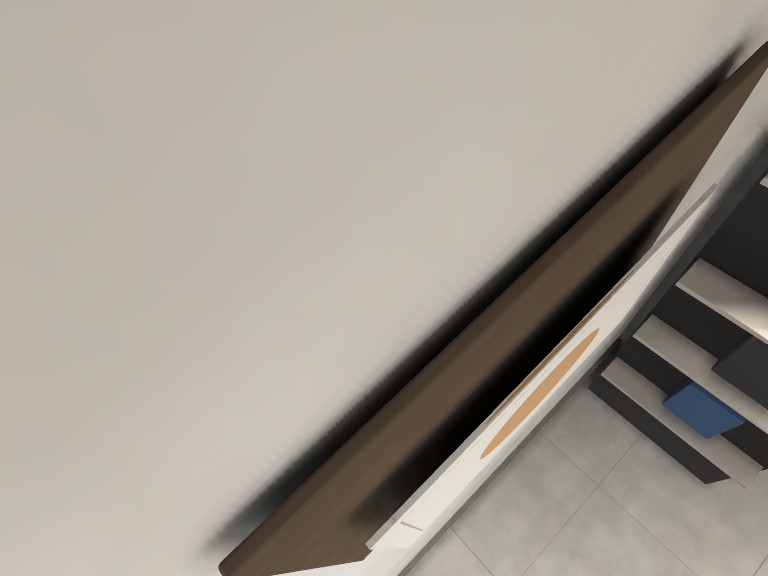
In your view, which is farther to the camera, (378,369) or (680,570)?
(680,570)

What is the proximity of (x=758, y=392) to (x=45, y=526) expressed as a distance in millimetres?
1666

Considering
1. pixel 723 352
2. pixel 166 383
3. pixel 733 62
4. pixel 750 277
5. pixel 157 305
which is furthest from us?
pixel 723 352

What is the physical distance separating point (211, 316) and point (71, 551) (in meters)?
0.11

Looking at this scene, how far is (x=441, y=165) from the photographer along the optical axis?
186 millimetres

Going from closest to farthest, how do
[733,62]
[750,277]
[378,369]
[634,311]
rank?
1. [378,369]
2. [733,62]
3. [750,277]
4. [634,311]

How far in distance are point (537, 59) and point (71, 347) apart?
0.613ft

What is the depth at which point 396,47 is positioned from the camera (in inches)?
5.14

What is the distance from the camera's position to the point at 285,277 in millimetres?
161

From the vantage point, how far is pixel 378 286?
213 millimetres

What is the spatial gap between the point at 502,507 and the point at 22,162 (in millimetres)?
2342

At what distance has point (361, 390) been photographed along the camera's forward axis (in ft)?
0.93

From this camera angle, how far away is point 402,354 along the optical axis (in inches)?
11.52

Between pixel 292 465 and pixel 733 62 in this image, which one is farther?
pixel 733 62

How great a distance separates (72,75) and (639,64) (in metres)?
0.28

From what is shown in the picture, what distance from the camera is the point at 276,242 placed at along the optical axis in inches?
5.78

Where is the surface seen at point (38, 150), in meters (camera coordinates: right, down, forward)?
(-0.063, -0.025, 0.086)

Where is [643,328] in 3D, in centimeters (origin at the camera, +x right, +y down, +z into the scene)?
(84.4, 13.2, 153.0)

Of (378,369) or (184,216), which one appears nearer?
(184,216)

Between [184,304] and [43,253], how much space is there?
0.04 metres

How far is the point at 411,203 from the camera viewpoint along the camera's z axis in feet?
0.62

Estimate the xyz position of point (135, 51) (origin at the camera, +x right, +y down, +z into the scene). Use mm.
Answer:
(-46, -44, 87)

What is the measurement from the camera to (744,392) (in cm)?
137.0
